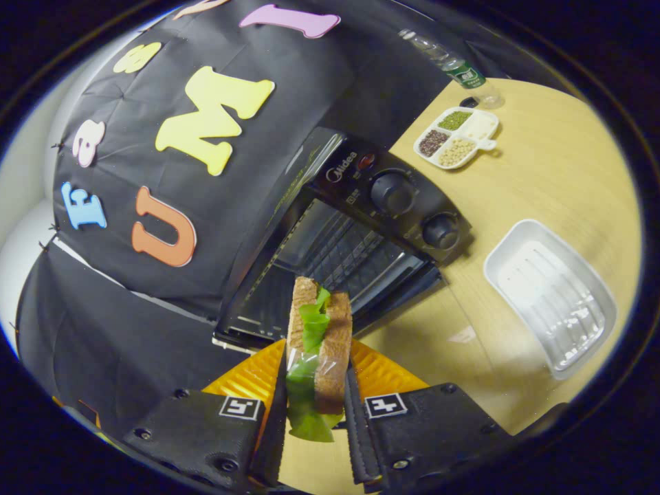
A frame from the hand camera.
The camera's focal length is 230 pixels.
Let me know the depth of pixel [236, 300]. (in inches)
Estimated at 9.7 inches.
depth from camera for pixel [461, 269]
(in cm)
I'd say 23.3 centimetres.
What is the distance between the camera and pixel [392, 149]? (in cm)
Its depth is about 47.5 centimetres.
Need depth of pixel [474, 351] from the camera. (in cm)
Roughly 16.9 centimetres.
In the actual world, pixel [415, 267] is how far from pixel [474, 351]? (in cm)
Approximately 13.2 centimetres.
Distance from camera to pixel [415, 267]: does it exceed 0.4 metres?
no
